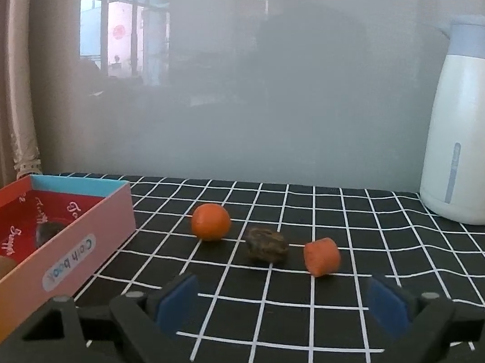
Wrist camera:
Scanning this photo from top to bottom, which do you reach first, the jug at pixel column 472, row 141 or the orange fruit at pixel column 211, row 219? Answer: the jug
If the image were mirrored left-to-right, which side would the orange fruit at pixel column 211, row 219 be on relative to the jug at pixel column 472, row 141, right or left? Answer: right
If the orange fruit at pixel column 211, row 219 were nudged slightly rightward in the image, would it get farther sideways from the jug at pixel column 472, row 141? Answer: no
